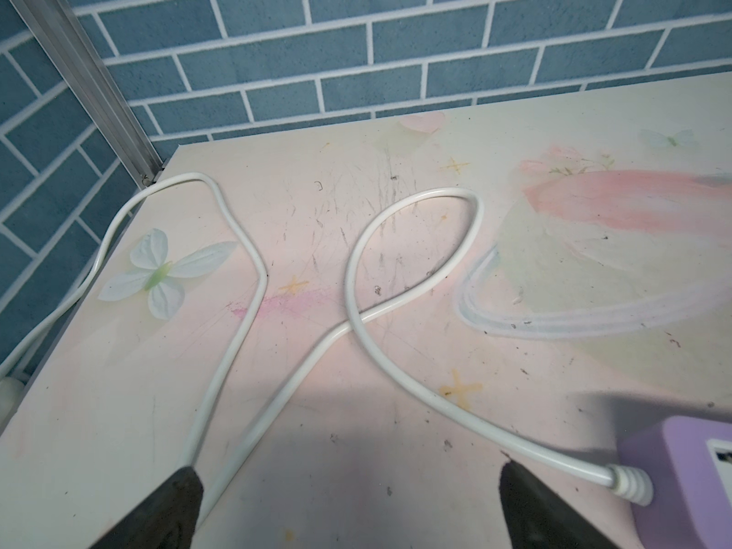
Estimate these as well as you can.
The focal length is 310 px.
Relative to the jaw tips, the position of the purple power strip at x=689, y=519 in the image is lower.
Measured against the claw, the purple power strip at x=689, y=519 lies right.
